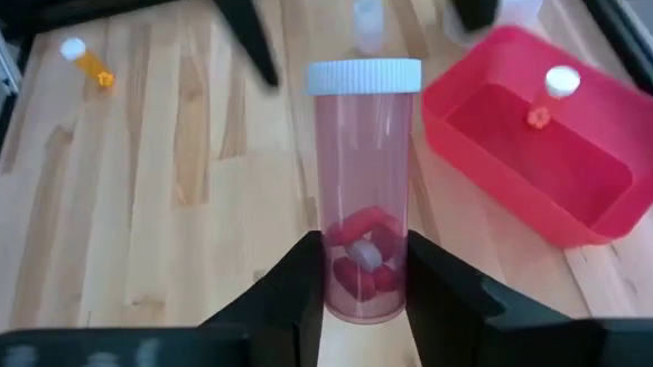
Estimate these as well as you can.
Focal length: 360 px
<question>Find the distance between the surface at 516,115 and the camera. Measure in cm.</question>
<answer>36.5 centimetres</answer>
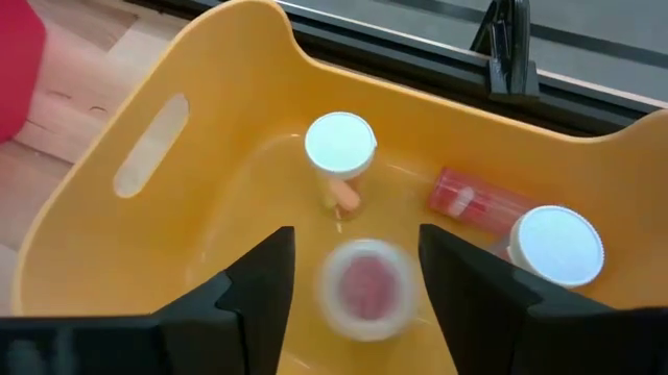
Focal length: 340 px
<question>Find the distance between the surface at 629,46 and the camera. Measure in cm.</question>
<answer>123.6 centimetres</answer>
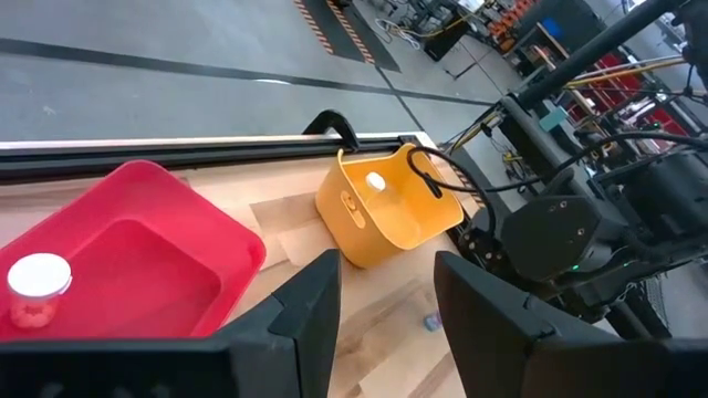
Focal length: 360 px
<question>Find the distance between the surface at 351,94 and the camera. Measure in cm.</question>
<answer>250.6 centimetres</answer>
